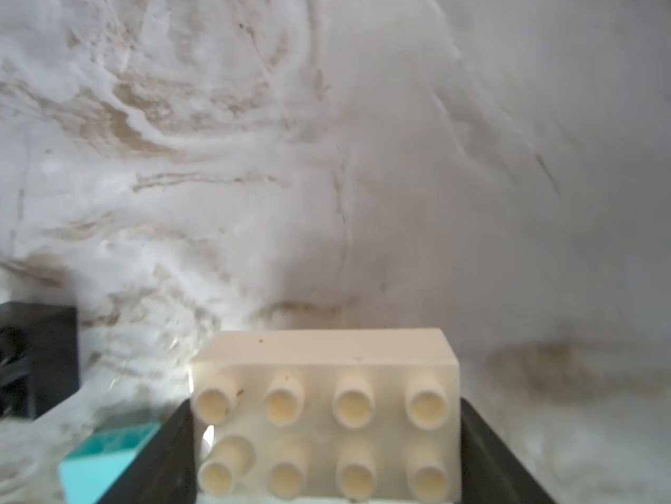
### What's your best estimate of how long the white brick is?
6.0 cm, roughly.

